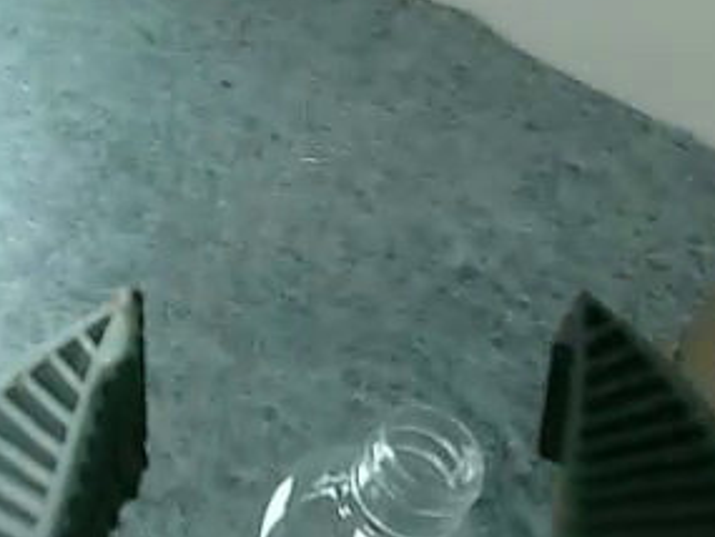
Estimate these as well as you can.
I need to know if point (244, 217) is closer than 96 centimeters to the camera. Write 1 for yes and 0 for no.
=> 1
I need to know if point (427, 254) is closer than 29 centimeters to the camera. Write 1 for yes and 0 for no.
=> 0
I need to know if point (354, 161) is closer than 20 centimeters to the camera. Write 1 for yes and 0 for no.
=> 0
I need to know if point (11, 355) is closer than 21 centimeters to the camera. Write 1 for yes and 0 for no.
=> 0
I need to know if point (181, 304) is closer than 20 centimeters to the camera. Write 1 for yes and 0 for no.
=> 0
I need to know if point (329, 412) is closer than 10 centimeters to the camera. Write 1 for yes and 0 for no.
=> 0
